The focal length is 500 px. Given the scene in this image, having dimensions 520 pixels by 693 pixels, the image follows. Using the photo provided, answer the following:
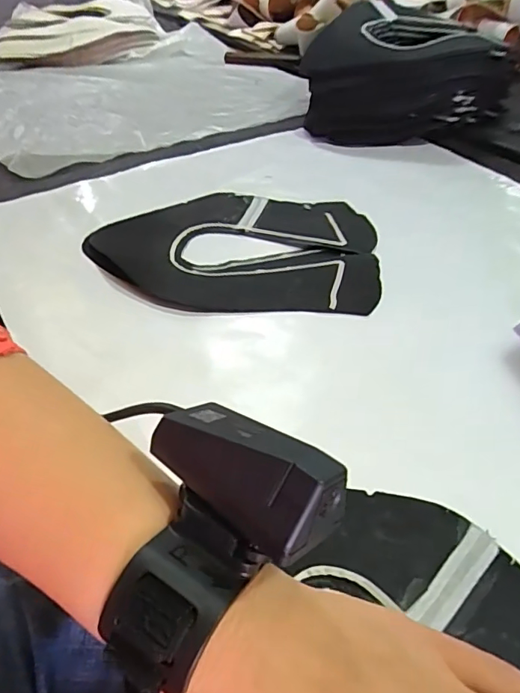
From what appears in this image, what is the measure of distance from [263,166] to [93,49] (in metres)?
0.522

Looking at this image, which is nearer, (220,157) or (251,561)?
(251,561)

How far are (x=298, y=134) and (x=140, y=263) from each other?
1.010 ft

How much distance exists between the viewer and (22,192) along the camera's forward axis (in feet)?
1.646

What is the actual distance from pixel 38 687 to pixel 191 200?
0.392 metres

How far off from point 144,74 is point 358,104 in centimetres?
42.3

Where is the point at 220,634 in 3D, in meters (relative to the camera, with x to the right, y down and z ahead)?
(-0.012, 0.090, 0.153)

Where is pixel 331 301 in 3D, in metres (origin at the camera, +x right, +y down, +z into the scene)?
(0.052, -0.033, 0.361)

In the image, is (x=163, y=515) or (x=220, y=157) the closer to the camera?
(x=163, y=515)

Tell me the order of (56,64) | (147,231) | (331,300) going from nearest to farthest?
(331,300)
(147,231)
(56,64)

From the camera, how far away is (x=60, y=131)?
599mm

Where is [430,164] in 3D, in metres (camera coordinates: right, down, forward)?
(0.194, -0.207, 0.565)

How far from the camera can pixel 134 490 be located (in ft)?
0.572

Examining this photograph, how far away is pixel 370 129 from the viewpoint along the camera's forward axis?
55.6 centimetres

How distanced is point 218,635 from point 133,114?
0.653 metres

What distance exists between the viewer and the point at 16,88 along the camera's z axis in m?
0.748

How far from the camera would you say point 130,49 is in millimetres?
821

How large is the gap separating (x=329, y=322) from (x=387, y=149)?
32.0 cm

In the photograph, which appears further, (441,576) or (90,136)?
(90,136)

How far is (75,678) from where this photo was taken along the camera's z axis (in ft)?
1.002

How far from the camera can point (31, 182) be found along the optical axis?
20.40 inches

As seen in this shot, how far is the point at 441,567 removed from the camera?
23.1 centimetres

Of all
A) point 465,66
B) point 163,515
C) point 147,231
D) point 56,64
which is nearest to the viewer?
point 163,515
